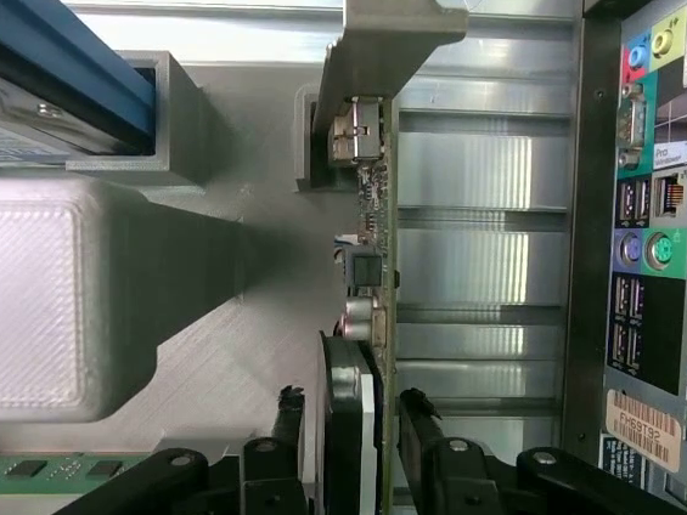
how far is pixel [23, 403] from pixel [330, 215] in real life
about 0.149 m
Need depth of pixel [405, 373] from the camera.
about 0.203 m
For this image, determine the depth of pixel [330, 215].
about 0.193 m
